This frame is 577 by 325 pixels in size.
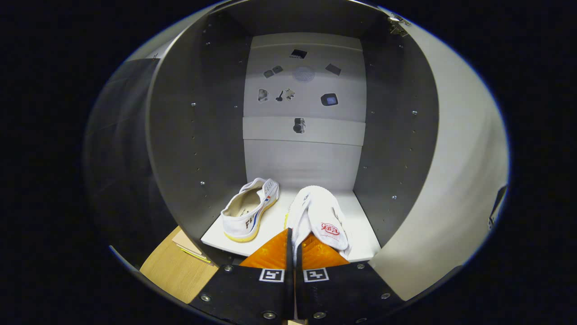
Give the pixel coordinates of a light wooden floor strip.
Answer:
(173, 270)

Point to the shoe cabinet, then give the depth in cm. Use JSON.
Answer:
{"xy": [189, 149], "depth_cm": 20.1}

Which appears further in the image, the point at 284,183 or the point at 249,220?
the point at 284,183

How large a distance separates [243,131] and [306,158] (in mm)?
203

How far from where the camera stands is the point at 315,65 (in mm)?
321

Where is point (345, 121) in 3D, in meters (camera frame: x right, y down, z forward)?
(0.145, -0.147, 0.364)

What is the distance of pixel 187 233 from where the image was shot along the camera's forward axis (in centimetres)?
18.9

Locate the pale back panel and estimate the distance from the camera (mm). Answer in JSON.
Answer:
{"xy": [304, 135], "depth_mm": 393}

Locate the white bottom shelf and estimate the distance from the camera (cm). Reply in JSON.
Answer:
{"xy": [360, 234], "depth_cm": 25.0}

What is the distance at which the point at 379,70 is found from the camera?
0.213 m

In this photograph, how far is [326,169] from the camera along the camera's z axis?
0.423 m

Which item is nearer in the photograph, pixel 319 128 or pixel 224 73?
pixel 224 73

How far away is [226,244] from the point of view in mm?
216

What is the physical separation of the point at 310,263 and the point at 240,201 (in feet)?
0.761

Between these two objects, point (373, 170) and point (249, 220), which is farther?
point (373, 170)

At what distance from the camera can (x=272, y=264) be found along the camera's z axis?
75 mm

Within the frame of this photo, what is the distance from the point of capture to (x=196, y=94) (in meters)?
0.184

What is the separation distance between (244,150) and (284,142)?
124mm

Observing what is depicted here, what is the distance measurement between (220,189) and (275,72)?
15.25 inches

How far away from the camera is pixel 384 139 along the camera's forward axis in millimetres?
250

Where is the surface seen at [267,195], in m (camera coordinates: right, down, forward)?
(-0.052, 0.064, 0.300)
